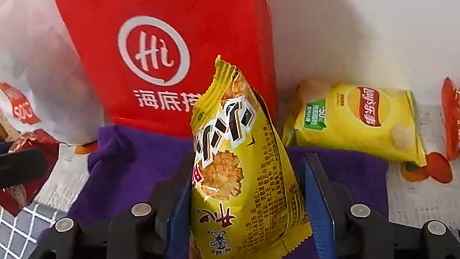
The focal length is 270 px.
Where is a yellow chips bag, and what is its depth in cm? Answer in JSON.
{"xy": [249, 217], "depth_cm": 8.9}
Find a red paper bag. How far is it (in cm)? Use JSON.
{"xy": [151, 7], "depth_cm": 22.3}
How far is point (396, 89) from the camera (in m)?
0.348
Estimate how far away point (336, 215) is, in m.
0.073
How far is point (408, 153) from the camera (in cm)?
28.2
